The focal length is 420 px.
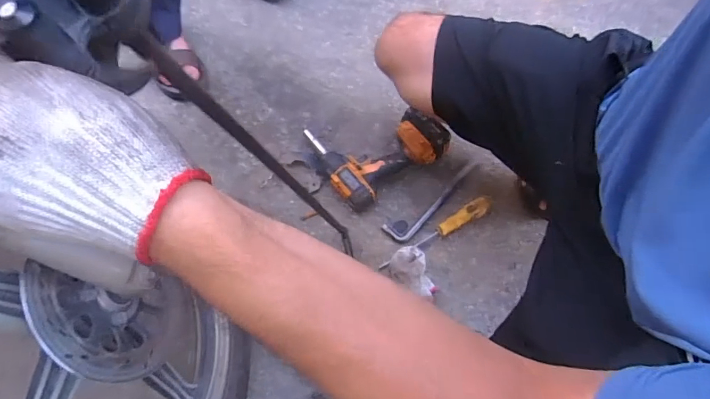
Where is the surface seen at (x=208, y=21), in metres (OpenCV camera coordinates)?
(-0.365, -0.445, 1.045)

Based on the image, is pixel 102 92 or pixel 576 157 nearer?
pixel 102 92

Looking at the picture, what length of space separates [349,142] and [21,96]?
770 mm

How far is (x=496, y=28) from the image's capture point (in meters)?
0.611

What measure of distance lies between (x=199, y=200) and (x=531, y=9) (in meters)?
1.088

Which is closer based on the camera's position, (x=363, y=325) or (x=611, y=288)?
(x=363, y=325)

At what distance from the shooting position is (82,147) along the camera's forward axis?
15.3 cm

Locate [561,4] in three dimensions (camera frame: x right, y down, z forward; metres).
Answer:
(0.500, -0.472, 1.016)

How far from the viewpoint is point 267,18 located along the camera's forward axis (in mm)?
1031

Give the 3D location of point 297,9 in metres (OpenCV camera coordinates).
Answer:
(-0.142, -0.468, 1.035)

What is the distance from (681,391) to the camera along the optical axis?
21.0 cm

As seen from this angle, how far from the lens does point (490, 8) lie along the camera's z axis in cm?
103.0

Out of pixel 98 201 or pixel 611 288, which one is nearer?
pixel 98 201

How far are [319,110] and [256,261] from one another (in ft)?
2.601

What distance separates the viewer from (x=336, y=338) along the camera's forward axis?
0.643 feet

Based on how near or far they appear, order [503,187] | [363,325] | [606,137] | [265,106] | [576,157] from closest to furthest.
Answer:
[363,325], [606,137], [576,157], [503,187], [265,106]

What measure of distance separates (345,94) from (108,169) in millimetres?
835

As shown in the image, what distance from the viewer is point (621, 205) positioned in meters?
0.362

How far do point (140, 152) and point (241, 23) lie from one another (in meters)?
0.983

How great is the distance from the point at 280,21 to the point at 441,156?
0.522 meters

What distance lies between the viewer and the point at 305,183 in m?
0.872

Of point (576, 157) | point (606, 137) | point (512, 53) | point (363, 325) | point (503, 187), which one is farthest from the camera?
point (503, 187)

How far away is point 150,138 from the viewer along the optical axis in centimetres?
16.5
